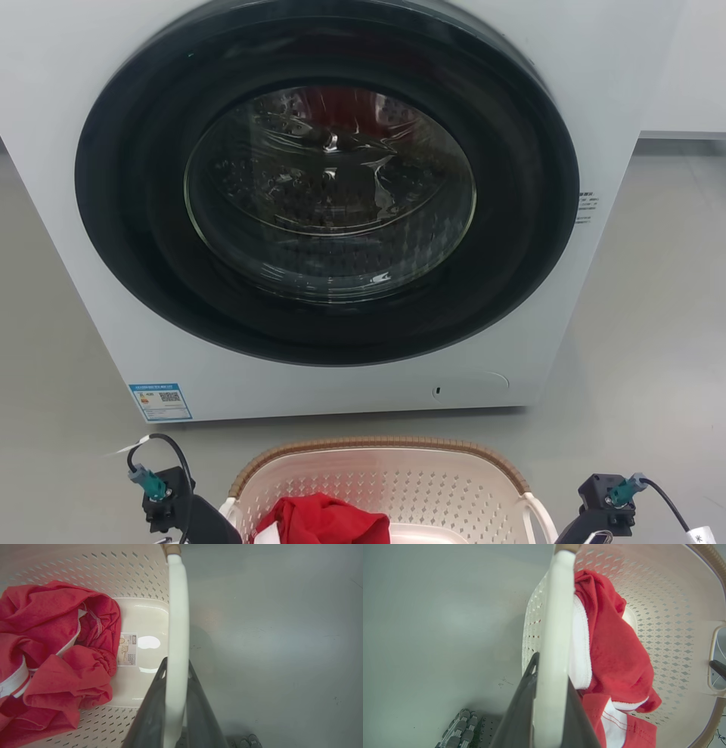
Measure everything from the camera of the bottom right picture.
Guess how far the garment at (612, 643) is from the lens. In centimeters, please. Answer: ~11.8 centimeters.
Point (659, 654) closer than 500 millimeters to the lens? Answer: Yes.
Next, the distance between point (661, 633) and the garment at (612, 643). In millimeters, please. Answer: ~215 millimeters.
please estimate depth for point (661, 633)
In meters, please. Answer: ~0.254 meters.
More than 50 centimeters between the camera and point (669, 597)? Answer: No.
